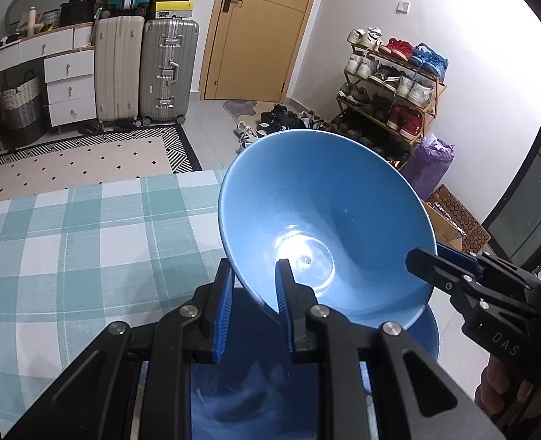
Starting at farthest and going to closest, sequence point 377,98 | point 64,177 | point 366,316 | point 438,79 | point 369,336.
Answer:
point 377,98
point 438,79
point 64,177
point 366,316
point 369,336

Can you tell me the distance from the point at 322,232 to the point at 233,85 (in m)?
2.917

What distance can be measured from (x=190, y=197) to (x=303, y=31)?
3.100 m

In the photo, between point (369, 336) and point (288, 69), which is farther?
point (288, 69)

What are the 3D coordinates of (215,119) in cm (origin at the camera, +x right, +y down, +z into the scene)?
(-53.5, -99.4, 214.6)

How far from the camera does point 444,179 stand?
1.747 meters

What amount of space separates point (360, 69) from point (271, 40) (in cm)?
131.6

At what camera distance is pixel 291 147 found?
0.643 feet

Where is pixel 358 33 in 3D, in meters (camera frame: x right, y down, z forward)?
(0.859, -1.691, 1.578)

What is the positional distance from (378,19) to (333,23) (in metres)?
0.668

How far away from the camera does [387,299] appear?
0.174 metres

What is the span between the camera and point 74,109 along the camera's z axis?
127.5 centimetres

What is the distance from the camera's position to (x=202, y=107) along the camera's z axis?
7.665 feet

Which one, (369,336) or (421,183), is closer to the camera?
(369,336)

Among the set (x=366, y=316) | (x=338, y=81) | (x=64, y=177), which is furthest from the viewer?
(x=338, y=81)

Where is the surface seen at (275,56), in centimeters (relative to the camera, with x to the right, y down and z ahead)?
(10.1, -207.6, 250.3)

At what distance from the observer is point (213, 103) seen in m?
2.485

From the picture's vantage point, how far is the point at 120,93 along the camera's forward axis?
143.6cm

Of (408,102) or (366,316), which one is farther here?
(408,102)

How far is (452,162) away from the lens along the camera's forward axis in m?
1.642

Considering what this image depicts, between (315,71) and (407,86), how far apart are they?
5.033ft

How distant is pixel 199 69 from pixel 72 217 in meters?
2.580

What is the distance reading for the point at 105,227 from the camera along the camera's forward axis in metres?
0.371
